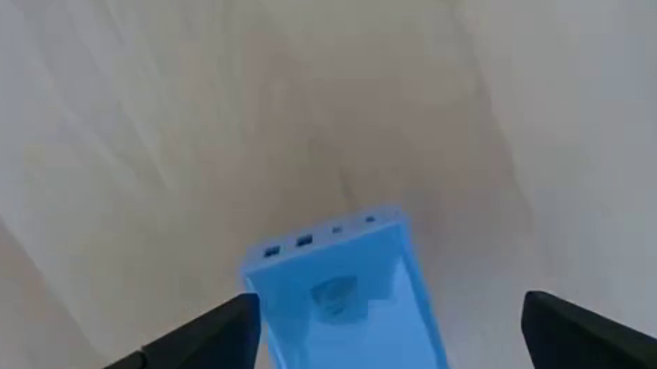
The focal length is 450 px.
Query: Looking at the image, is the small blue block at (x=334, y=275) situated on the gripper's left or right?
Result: From what I can see, left.
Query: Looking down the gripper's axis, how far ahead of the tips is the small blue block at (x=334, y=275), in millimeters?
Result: 7 mm more.
